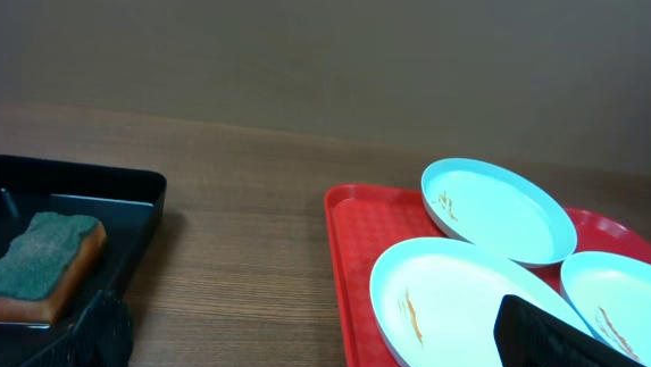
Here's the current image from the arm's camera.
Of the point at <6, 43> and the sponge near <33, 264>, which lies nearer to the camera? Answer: The sponge near <33, 264> is in front.
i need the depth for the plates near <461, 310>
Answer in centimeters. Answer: It's about 33 centimeters away.
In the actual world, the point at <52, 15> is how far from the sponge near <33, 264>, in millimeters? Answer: About 422 millimeters apart.
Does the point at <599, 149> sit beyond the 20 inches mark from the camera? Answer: yes
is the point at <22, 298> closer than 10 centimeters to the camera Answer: no
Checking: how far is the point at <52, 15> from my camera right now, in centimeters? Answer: Its depth is about 50 centimeters.
